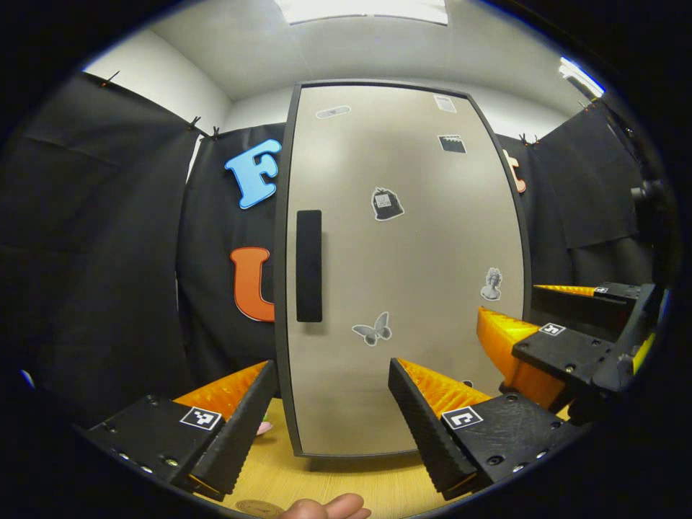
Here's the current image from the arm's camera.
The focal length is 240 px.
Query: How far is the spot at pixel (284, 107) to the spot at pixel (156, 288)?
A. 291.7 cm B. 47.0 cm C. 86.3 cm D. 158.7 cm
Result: D
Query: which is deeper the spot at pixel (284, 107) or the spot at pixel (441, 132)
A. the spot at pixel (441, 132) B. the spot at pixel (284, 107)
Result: B
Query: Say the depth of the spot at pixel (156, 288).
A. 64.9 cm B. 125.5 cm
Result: A
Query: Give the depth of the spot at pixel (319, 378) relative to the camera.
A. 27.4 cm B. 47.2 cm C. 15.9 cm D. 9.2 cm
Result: A
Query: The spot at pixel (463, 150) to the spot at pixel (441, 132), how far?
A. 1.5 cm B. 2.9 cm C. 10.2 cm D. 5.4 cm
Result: D
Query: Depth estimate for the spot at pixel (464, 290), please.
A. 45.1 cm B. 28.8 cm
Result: B
